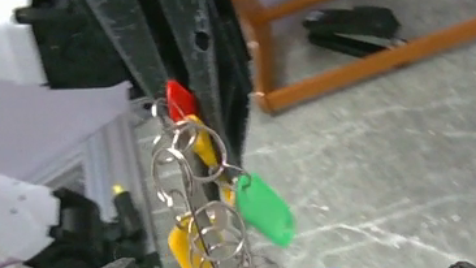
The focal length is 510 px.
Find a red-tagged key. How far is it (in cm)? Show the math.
Pixel: (180, 98)
Edge pixels: (178, 83), (184, 119)
Size in pixels = sqrt((184 - 178)**2 + (119 - 83)**2) = 36 px
True size ~ 1.9 cm
Distance = focal length * true size / size in pixels = 510 * 1.9 / 36 = 26.9 cm
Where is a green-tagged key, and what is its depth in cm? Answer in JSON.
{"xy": [260, 206], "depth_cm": 27.2}
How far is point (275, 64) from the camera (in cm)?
71.8
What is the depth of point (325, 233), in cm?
55.8
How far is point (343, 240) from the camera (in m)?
0.545
